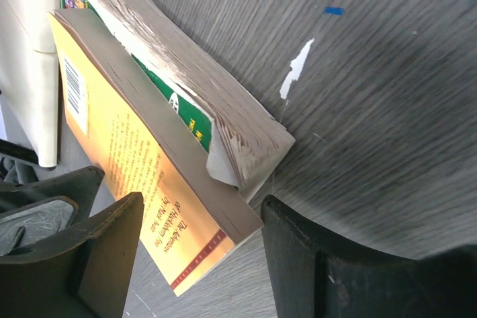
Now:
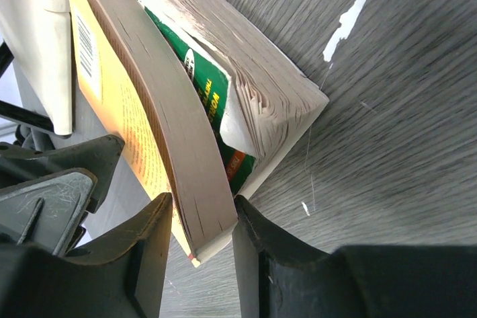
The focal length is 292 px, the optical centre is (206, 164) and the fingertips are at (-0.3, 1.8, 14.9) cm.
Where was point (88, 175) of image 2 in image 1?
[69, 202]
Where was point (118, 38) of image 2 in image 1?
[110, 80]
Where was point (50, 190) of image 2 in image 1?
[31, 218]
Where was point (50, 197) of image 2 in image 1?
[31, 226]
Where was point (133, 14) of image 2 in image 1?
[121, 60]
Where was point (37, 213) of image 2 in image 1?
[17, 242]
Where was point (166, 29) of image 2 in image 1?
[152, 74]
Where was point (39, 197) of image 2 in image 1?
[21, 225]
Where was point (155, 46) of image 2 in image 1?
[144, 88]
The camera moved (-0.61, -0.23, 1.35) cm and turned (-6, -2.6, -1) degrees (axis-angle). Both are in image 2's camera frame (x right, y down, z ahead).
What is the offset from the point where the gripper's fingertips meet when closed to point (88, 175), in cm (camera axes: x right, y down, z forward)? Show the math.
Match in image 1: (69, 202)
Lens distortion: small
Without the rotation = (69, 202) rotated by (6, 2.6, 1) degrees = (85, 169)
Shift in y = 169 - 175 = -6 px, too small to triangulate
Estimated depth ~ 16.5 cm
Right of the camera = (x - centre x) * depth / focal length = (88 - 206) * 16.5 / 292 = -6.7 cm
Down from the camera = (y - centre y) * depth / focal length = (175 - 164) * 16.5 / 292 = 0.6 cm
Offset = (right, down, depth) - fingertips = (-6.7, 0.6, 16.5) - (-0.3, 1.8, 14.9) = (-6.4, -1.2, 1.6) cm
Would closing now pinch that exact spot? no
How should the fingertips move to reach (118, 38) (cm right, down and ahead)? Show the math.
Match in image 1: (110, 80)
Lens distortion: small
Without the rotation = (110, 80) rotated by (6, 2.6, 1) degrees = (123, 46)
Shift in y = 46 - 38 = 8 px, too small to triangulate
Estimated depth ~ 13.3 cm
Right of the camera = (x - centre x) * depth / focal length = (118 - 206) * 13.3 / 292 = -4.0 cm
Down from the camera = (y - centre y) * depth / focal length = (38 - 164) * 13.3 / 292 = -5.7 cm
Offset = (right, down, depth) - fingertips = (-4.0, -5.7, 13.3) - (-0.3, 1.8, 14.9) = (-3.7, -7.5, -1.6) cm
Would closing now pinch that exact spot? no
